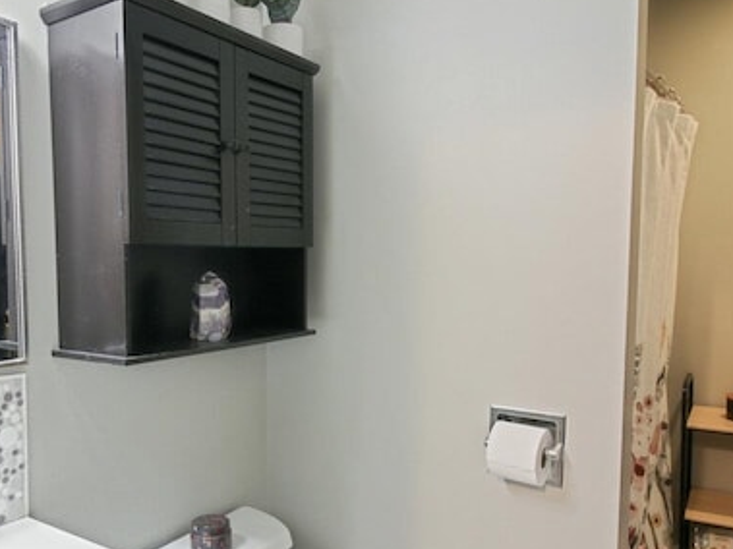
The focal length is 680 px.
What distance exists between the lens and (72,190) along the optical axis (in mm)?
1287

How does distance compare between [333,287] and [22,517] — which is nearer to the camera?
[22,517]

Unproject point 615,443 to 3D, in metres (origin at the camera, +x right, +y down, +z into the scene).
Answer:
(0.51, 0.36, 1.46)

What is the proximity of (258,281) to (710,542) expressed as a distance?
6.63 ft

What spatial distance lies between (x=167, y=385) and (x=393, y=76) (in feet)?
3.03

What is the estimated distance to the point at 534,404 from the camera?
154 centimetres

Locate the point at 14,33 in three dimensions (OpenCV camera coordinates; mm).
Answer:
(-662, -451, 1245)

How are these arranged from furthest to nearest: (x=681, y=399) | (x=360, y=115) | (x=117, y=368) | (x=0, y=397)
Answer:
1. (x=681, y=399)
2. (x=360, y=115)
3. (x=117, y=368)
4. (x=0, y=397)

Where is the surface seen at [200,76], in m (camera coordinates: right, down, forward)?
(-0.34, -0.40, 1.38)

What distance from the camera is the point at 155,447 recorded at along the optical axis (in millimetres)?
1532

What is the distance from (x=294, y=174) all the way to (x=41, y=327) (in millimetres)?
691

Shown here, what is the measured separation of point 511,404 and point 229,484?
2.55 feet

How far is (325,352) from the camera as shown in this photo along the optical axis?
5.92 feet

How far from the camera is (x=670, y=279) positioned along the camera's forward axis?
2.42m

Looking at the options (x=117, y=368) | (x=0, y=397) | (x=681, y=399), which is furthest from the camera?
(x=681, y=399)

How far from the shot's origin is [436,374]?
1.66 m

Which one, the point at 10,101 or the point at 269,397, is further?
the point at 269,397

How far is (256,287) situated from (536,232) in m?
0.72

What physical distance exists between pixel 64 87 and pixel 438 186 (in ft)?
2.77

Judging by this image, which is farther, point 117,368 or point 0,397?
point 117,368

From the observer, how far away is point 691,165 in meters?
2.94

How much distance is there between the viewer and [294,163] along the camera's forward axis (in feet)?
5.41

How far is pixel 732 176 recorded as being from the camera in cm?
287
